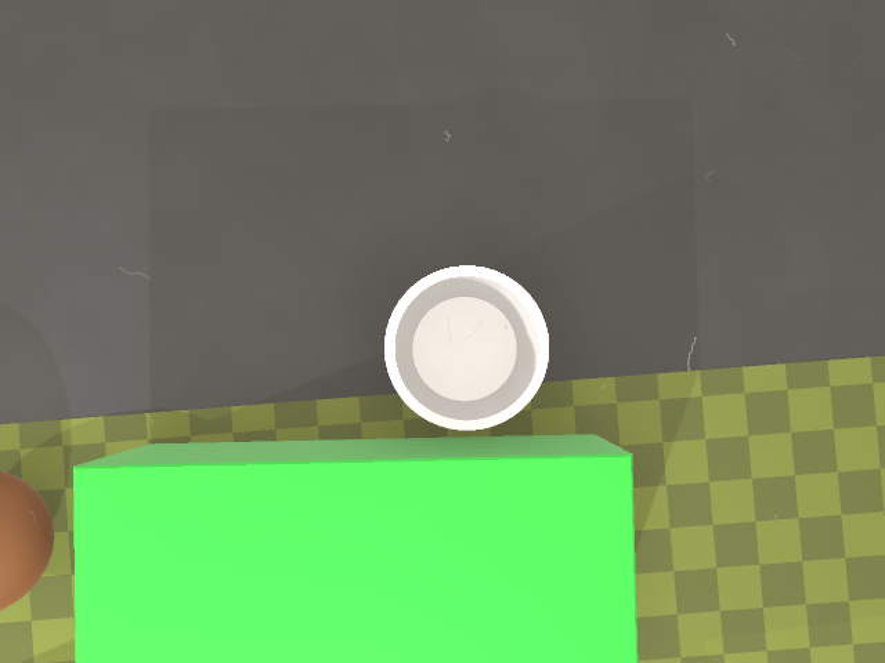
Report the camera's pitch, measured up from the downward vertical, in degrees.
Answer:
2 degrees
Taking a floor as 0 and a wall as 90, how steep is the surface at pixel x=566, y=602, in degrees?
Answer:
0 degrees
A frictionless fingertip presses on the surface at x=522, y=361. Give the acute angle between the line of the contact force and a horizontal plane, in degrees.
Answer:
11 degrees
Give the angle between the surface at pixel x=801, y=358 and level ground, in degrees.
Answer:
4 degrees
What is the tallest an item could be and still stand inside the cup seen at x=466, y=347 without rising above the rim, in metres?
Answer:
0.043 meters
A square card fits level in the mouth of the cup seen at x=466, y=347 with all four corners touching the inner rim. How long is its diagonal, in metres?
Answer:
0.054 meters
